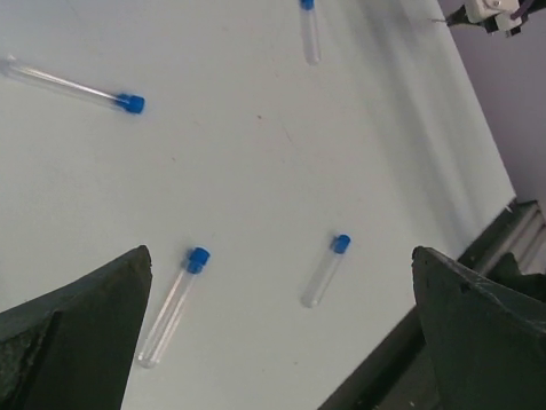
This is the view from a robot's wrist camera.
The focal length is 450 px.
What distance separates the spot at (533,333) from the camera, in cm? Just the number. 7.6
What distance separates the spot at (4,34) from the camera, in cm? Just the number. 28.1
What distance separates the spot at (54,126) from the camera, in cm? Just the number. 28.7
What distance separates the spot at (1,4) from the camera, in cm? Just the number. 28.5
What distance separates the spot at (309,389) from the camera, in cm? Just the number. 37.0
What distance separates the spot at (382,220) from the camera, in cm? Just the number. 49.5
